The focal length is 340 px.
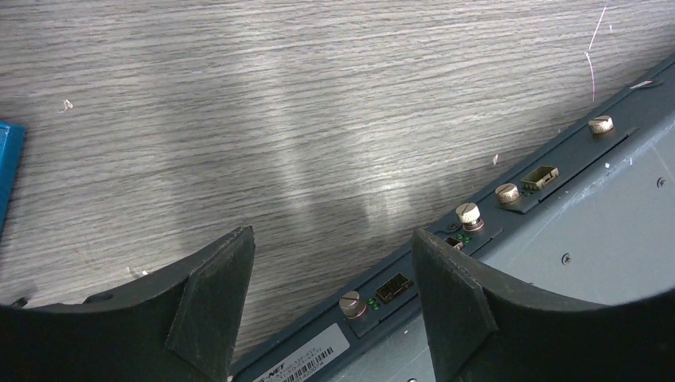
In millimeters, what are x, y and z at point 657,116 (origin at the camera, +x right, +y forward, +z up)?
(160, 170, 38)

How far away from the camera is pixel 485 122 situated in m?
0.186

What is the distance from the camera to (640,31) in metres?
0.211

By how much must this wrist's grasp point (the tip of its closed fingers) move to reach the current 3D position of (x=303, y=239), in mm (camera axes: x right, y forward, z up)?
(-13, 14, -4)

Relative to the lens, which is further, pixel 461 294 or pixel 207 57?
pixel 207 57

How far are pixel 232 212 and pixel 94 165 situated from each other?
56mm

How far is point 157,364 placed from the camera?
0.070 m

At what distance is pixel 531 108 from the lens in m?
0.194

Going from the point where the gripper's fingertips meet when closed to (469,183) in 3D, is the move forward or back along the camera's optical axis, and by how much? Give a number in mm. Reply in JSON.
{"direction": "forward", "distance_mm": 38}

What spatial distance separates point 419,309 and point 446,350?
0.036 m

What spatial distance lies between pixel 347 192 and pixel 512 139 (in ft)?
0.333

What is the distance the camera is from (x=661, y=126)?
16.5 centimetres

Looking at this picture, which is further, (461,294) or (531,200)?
(531,200)

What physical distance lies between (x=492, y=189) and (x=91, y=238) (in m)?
0.189

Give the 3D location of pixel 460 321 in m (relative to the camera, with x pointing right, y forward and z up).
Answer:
(0.033, 0.091, -0.034)

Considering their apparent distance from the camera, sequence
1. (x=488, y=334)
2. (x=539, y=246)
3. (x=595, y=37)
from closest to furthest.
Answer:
(x=488, y=334) < (x=539, y=246) < (x=595, y=37)

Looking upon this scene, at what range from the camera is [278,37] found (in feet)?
0.485

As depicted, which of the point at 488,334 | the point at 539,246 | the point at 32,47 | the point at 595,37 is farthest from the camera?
the point at 595,37

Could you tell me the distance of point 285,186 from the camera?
15.7cm

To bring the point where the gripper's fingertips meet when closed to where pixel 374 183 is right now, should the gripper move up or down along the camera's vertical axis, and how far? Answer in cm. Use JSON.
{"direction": "up", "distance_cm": 2.3}

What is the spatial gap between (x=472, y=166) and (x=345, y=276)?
9.1 centimetres

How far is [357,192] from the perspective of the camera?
0.168 metres

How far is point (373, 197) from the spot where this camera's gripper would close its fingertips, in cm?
3.4

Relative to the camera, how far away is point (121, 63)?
0.131m

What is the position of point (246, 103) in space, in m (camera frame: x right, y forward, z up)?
(-0.039, 0.147, 0.038)

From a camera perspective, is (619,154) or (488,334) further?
(619,154)

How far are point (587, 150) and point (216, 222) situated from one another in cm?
18.4
